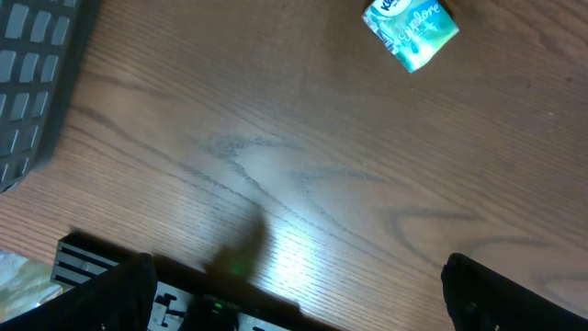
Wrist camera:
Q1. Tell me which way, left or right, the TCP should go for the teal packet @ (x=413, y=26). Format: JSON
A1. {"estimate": "right"}

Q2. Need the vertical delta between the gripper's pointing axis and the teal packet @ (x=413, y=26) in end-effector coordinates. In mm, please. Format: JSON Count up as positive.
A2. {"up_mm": 68}

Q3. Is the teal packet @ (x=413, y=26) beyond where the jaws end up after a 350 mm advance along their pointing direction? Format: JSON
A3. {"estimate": false}

